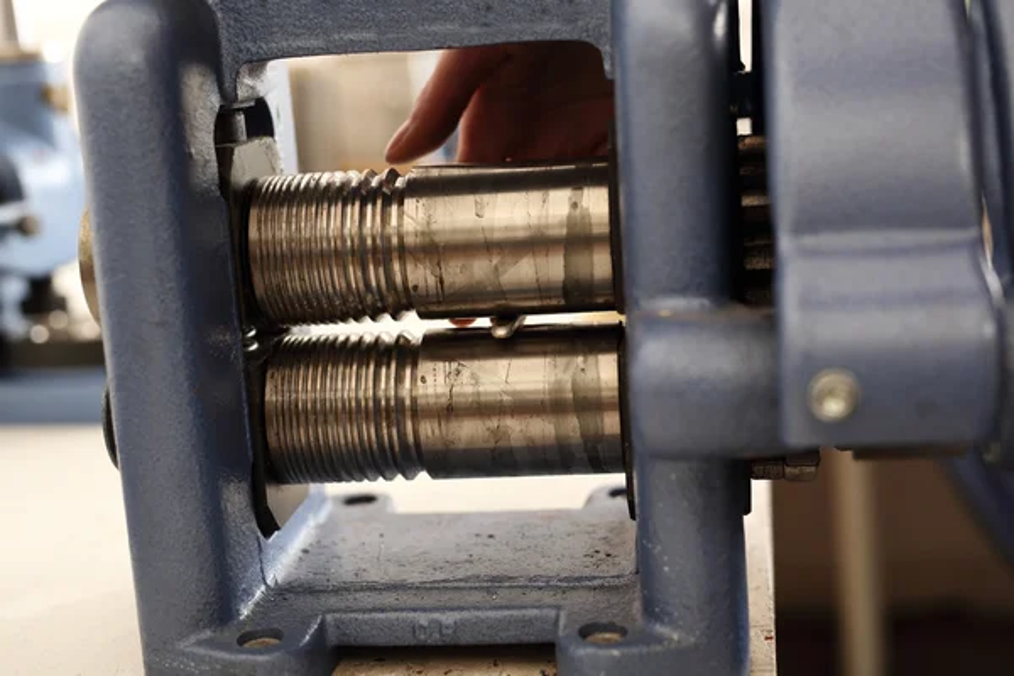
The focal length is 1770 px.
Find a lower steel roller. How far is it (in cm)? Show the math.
Location: (443, 404)
Edges: (264, 411), (619, 397)
Size in pixels = sqrt((619 - 264)^2 + (411 - 397)^2) = 355 px
Real size: about 12.2 cm
Depth = focal length * real size / size in pixels = 1770 * 12.2 / 355 = 60.8 cm
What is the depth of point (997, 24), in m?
0.523
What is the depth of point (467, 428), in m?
0.601
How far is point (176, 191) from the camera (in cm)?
56.1
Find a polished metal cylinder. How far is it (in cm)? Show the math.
Location: (433, 244)
Edges: (247, 247), (609, 237)
Size in pixels = sqrt((609 - 247)^2 + (247 - 237)^2) = 362 px
Real size: about 12.1 cm
Depth = focal length * real size / size in pixels = 1770 * 12.1 / 362 = 59.2 cm
